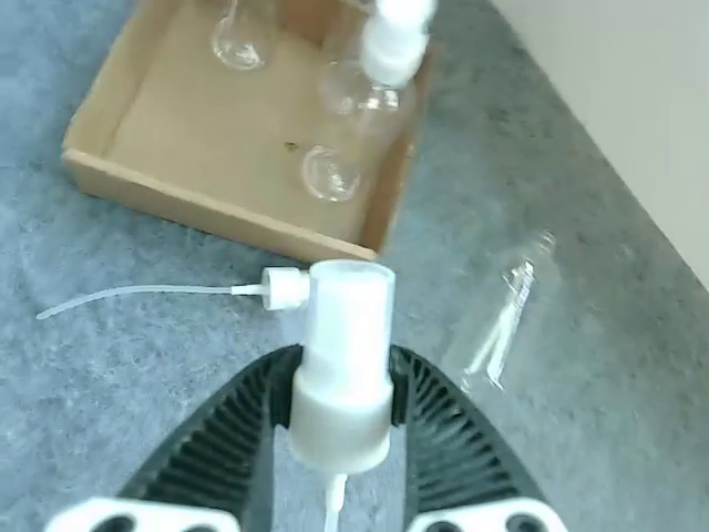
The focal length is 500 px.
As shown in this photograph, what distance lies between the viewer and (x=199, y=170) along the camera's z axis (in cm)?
27.8

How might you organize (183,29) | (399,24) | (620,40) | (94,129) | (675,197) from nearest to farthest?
(399,24) < (94,129) < (183,29) < (620,40) < (675,197)

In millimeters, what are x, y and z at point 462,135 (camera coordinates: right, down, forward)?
(65, -90, 343)

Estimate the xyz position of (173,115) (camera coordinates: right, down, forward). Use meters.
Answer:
(-0.109, -0.084, 0.281)

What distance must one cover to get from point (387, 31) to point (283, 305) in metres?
0.14

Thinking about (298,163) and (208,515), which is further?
(298,163)

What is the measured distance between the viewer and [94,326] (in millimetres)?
241

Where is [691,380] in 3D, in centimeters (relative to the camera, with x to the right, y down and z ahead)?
(22.1, 7.8, 34.1)

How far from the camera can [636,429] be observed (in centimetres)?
31.7

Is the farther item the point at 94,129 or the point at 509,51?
the point at 509,51

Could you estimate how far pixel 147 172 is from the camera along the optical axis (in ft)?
0.88

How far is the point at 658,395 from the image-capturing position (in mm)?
330

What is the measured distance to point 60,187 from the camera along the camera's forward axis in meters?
0.25

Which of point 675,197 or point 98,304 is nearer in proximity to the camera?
point 98,304

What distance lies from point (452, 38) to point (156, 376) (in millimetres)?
300

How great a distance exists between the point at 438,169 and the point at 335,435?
24.6 centimetres

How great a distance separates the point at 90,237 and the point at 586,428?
30.1cm

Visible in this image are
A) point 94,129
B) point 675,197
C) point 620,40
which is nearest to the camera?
point 94,129

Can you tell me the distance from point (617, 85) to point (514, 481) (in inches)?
13.24

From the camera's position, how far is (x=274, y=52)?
313 mm

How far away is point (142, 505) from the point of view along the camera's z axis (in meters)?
0.07

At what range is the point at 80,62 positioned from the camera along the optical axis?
274mm

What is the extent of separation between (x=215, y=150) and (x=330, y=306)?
20.4 centimetres
